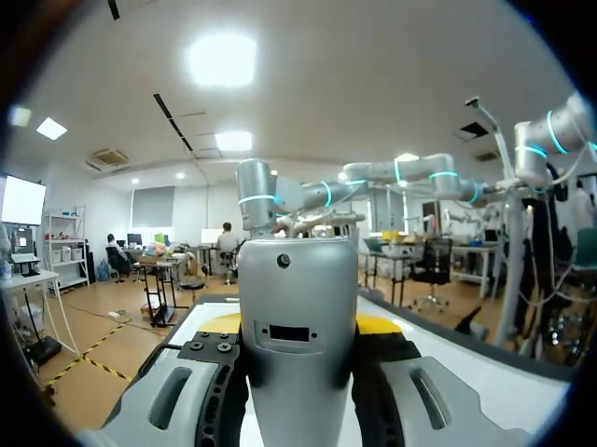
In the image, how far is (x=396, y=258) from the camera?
6.645 ft

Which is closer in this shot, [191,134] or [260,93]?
[260,93]

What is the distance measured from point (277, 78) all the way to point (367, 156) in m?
2.87

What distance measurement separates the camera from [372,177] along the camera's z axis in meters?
0.78

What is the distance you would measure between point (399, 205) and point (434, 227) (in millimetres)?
1134

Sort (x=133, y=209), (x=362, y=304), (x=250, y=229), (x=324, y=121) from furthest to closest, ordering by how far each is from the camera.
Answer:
1. (x=133, y=209)
2. (x=324, y=121)
3. (x=362, y=304)
4. (x=250, y=229)

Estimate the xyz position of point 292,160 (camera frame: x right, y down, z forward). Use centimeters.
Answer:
(-23.5, -152.6, 412.0)

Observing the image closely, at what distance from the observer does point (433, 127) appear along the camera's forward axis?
2.37 metres

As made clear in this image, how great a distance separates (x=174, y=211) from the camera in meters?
4.14

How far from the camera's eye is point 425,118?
7.167 ft

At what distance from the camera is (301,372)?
64 mm

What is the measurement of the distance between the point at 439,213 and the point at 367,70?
13.848 feet

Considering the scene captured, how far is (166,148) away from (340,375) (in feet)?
13.09

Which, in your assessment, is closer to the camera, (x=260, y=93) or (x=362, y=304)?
(x=362, y=304)

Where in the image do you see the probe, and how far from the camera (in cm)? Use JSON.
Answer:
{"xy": [298, 318], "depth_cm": 6.7}

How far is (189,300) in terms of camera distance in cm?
255.8

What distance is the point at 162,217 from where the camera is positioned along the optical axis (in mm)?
4032

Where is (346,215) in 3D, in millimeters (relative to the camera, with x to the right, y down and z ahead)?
(474, -164, 2129)
